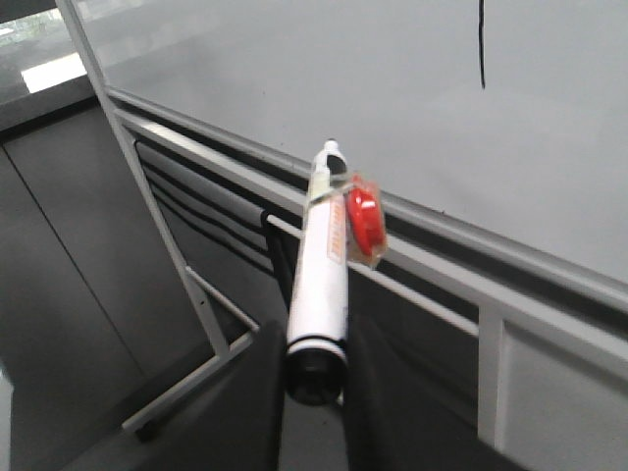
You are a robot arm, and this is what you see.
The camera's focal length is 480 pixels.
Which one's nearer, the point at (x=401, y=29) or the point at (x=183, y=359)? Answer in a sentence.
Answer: Between the point at (x=183, y=359) and the point at (x=401, y=29), the nearer to the camera turns out to be the point at (x=401, y=29).
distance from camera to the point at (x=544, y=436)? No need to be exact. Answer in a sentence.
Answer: The point at (x=544, y=436) has a depth from the camera of 40 centimeters.
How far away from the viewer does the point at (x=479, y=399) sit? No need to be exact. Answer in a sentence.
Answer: Looking through the camera, the point at (x=479, y=399) is about 43 centimeters away.
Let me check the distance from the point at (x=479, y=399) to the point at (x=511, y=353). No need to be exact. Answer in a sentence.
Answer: The point at (x=479, y=399) and the point at (x=511, y=353) sit about 8 centimeters from each other.
